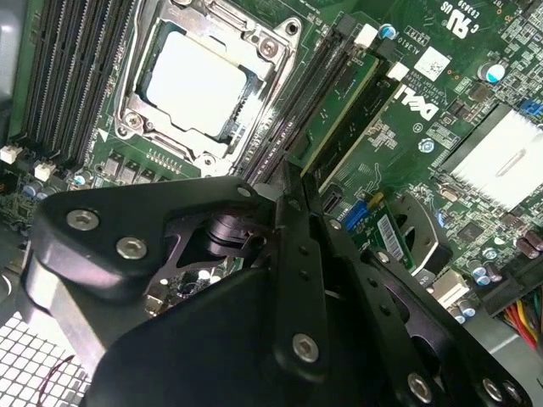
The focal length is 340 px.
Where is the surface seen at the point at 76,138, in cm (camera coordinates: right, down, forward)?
(-11.4, -3.7, 19.6)

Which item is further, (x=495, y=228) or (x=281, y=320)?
(x=495, y=228)

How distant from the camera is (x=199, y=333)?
0.209 feet

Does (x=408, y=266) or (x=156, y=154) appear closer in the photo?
(x=408, y=266)

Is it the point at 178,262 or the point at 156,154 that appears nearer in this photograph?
the point at 178,262

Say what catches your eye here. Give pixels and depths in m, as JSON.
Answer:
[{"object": "silver processor", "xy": [199, 80], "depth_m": 0.167}]

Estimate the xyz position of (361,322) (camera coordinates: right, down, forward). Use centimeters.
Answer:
(2.2, 2.9, 8.1)

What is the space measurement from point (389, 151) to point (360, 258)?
0.289 ft

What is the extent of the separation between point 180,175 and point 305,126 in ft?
0.267

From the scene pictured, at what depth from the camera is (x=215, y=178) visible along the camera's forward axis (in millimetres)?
114

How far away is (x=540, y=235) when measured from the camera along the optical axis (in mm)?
197

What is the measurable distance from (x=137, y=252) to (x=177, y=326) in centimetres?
1.8

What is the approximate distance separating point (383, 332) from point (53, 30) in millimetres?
199

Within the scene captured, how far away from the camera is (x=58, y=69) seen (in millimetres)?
176

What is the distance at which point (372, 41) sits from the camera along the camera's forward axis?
0.146 m

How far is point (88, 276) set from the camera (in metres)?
0.066

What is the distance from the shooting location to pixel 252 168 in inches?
7.70

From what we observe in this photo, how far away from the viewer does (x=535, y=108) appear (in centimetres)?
15.9
